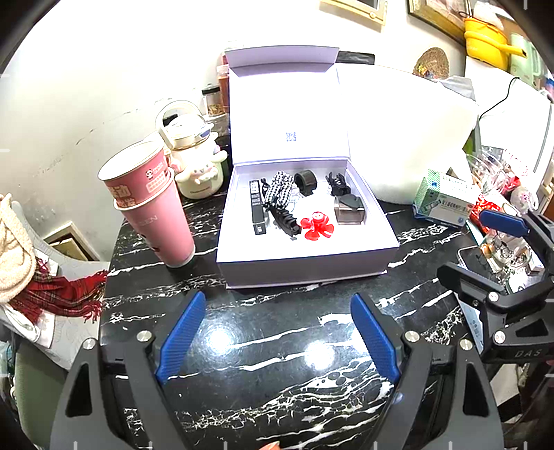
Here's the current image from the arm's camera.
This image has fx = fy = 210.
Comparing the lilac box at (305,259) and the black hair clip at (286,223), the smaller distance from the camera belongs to the lilac box.
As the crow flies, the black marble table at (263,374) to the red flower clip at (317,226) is 0.222 m.
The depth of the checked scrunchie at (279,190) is 0.327 m.
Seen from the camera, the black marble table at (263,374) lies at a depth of 0.196 m.
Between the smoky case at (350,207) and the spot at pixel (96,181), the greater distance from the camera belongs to the spot at pixel (96,181).
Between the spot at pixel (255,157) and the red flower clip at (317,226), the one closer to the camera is the red flower clip at (317,226).
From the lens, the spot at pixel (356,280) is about 0.270 m away.
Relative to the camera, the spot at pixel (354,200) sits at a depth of 0.324 m.
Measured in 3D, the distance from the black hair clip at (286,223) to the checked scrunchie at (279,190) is 0.056 m.
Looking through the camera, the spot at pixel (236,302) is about 0.259 m away.
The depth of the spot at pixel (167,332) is 0.074 m.
